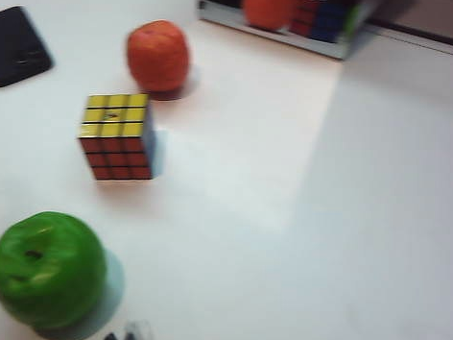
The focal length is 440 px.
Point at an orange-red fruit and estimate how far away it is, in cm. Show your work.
Pixel: (156, 50)
Endpoints: (157, 20), (157, 90)
Size in the image = 90 - 20 = 70 px
Physical size: about 7.0 cm
Distance from the camera = focal length * physical size / size in the image = 440 * 7.0 / 70 = 44.0 cm
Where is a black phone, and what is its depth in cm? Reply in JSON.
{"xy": [14, 53], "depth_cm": 55.6}
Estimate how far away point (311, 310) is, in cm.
31.4
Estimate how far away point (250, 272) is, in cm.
33.9
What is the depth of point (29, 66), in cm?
53.3
